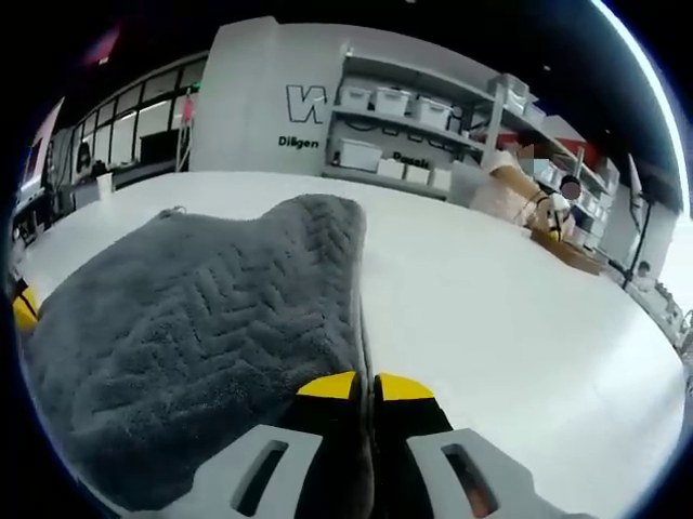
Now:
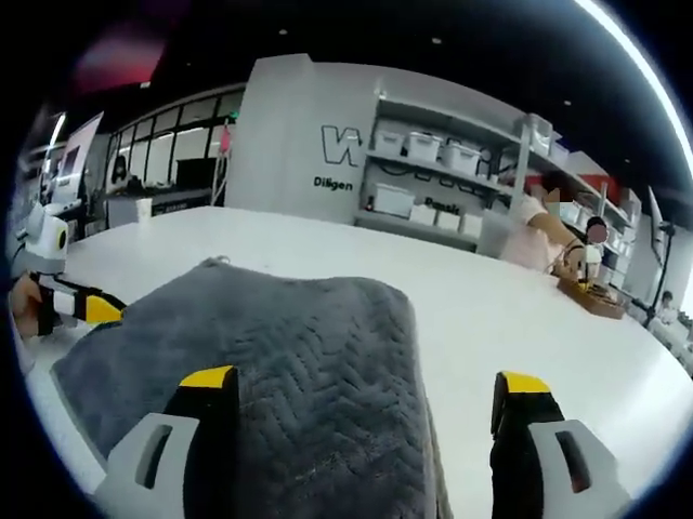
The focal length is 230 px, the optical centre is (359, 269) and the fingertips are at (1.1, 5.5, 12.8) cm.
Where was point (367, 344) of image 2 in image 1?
[299, 262]
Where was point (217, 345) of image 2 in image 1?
[150, 285]
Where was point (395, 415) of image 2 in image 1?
[318, 342]
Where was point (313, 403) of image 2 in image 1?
[220, 326]
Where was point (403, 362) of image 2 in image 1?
[338, 284]
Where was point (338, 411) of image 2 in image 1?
[248, 336]
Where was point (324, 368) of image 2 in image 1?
[241, 286]
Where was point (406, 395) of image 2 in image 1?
[336, 319]
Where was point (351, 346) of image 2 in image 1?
[279, 263]
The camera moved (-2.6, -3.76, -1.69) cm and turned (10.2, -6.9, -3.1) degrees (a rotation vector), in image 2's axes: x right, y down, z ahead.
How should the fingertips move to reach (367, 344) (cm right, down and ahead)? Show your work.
In image 1: (299, 262)
Lens distortion: too large to triangulate
Depth by eye ≈ 21.0 cm
Right of the camera ≈ 0.7 cm
Down from the camera ≈ 7.1 cm
From the fingertips = (right, down, depth) - fingertips = (0.7, 7.1, 21.0) - (1.1, 5.5, 12.8) = (-0.4, 1.6, 8.2) cm
Between the fingers? no
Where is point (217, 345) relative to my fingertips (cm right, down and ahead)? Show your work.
In image 1: (150, 285)
Lens distortion: too large to triangulate
Depth by eye ≈ 17.5 cm
Right of the camera ≈ -13.3 cm
Down from the camera ≈ 7.1 cm
From the fingertips = (right, down, depth) - fingertips = (-13.3, 7.1, 17.5) - (1.1, 5.5, 12.8) = (-14.4, 1.6, 4.7) cm
Between the fingers? no
